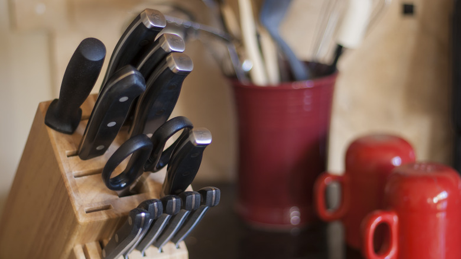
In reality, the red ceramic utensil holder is 12.3 cm wide.
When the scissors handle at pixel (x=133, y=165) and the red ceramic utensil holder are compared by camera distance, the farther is the red ceramic utensil holder.
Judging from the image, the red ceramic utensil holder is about 20.5 cm long.
